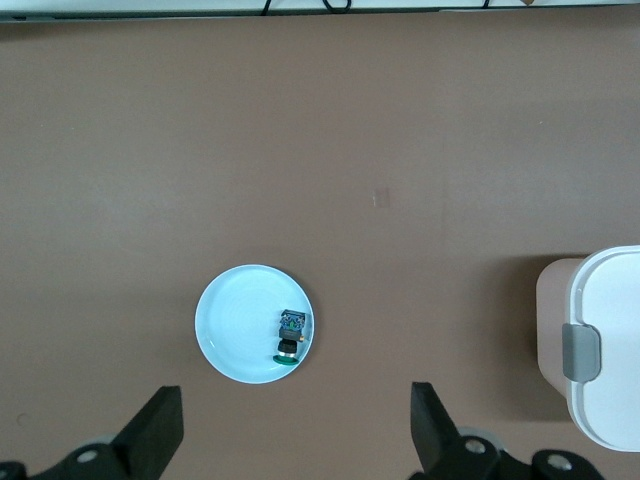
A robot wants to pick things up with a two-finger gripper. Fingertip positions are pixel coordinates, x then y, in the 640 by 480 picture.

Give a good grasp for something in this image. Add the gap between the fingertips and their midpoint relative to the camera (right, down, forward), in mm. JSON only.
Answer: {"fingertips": [[272, 339], [302, 368]], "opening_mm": 65, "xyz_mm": [-56, 170, 602]}

